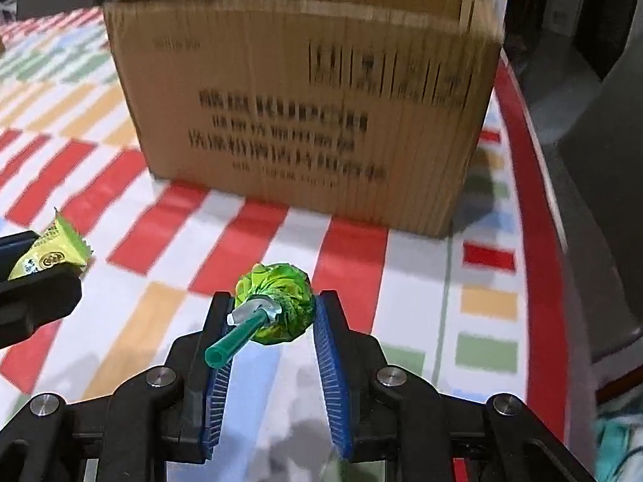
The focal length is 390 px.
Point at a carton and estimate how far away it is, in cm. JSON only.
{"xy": [326, 84], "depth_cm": 19.5}
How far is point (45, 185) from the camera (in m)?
0.320
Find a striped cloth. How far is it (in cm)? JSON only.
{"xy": [33, 136], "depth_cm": 38.5}
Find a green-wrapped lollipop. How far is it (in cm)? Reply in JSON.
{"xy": [273, 311], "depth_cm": 10.8}
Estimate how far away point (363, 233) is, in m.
0.263
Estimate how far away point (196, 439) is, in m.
0.065
